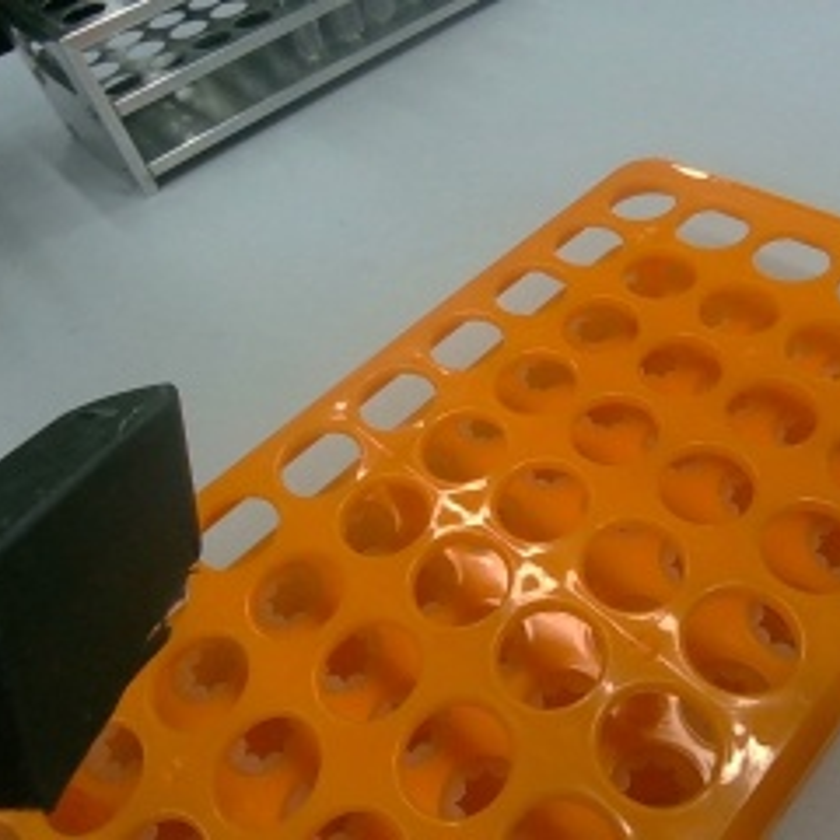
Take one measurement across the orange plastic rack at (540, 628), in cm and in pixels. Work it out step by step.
True size ≈ 12.1 cm
Edges: (306, 413), (790, 793)
Size in the image = √((790 − 306)² + (793 − 413)²) = 615 px
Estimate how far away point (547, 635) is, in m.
0.14
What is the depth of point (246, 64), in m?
0.36
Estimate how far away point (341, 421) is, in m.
0.17
